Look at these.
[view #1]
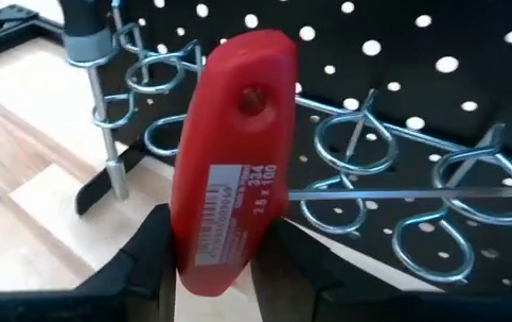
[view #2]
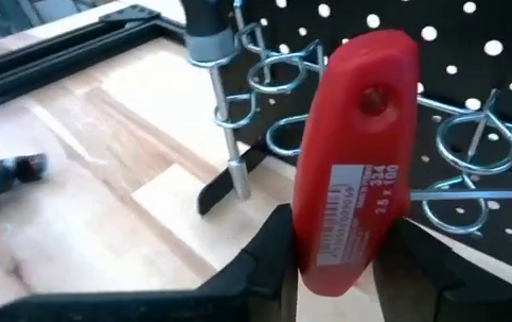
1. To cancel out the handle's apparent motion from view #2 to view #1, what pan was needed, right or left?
left
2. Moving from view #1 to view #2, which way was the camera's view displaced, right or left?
left
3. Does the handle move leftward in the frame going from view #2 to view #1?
yes
